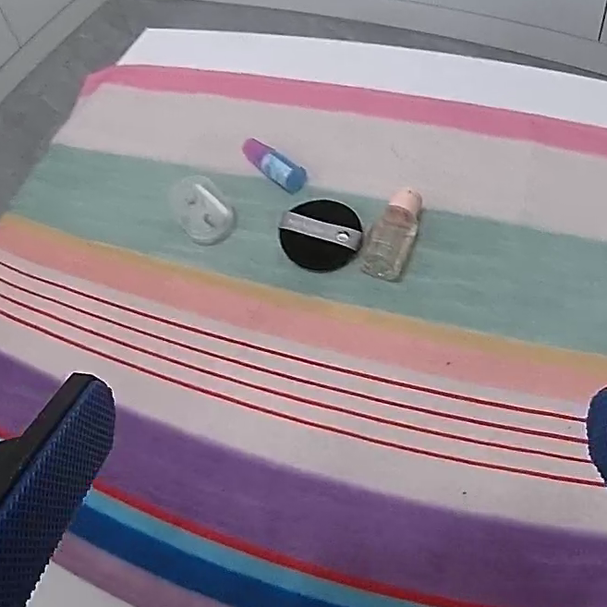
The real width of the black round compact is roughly 2 inches.
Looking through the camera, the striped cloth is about 11 inches away.
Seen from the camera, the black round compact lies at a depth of 15 inches.
